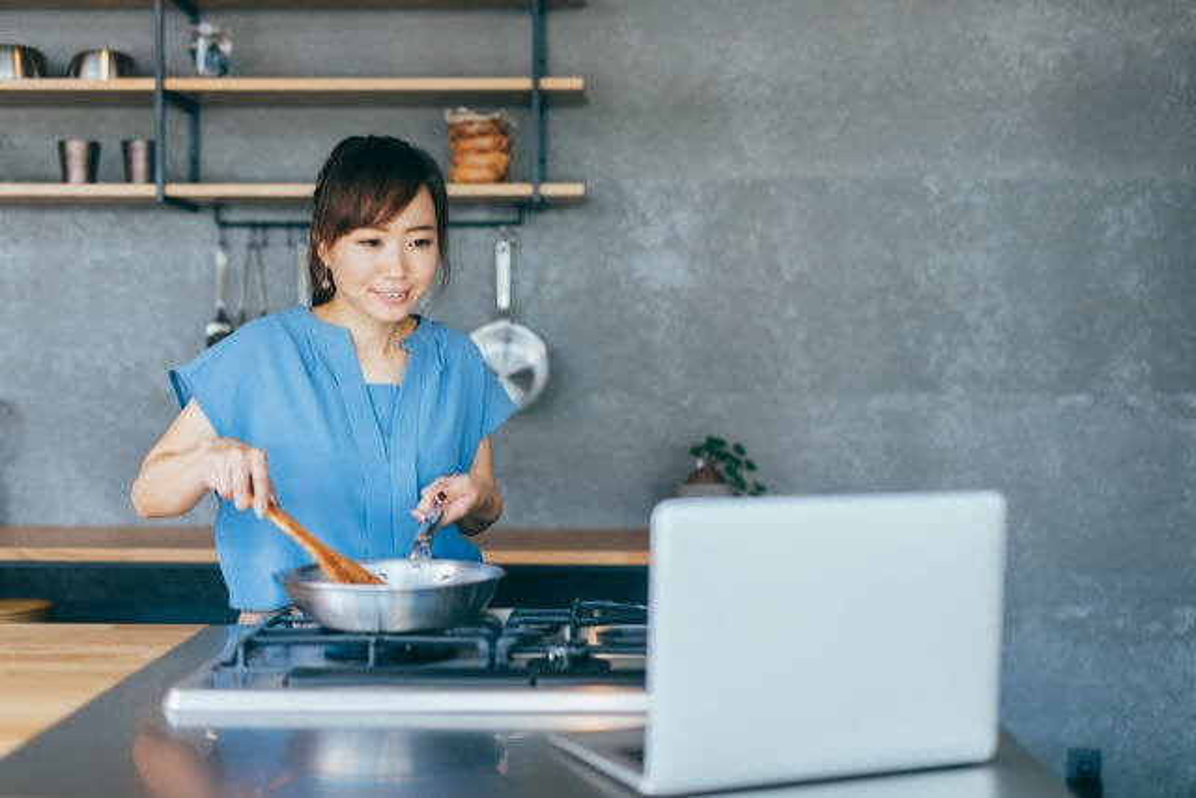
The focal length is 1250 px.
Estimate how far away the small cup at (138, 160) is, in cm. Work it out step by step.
Edge pixels: (138, 138), (138, 183)
Actual span ≈ 11.4 cm
Apparent span = 183 - 138 = 45 px
Depth = focal length × actual span / apparent span = 1250 × 11.4 / 45 = 316.7 cm
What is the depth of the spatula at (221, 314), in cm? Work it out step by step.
Edge pixels: (221, 231), (205, 347)
Actual span ≈ 30.1 cm
Apparent span = √((221 - 205)² + (347 - 231)²) = 117 px
Depth = focal length × actual span / apparent span = 1250 × 30.1 / 117 = 321.6 cm
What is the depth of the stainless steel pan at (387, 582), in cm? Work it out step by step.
Edge pixels: (268, 516), (502, 578)
Actual span ≈ 23.0 cm
Apparent span = √((502 - 268)² + (578 - 516)²) = 242 px
Depth = focal length × actual span / apparent span = 1250 × 23.0 / 242 = 118.8 cm
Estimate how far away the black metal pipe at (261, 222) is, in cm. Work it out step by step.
Edge pixels: (211, 215), (312, 223)
Actual span ≈ 26.6 cm
Apparent span = √((312 - 211)² + (223 - 215)²) = 101 px
Depth = focal length × actual span / apparent span = 1250 × 26.6 / 101 = 329.2 cm
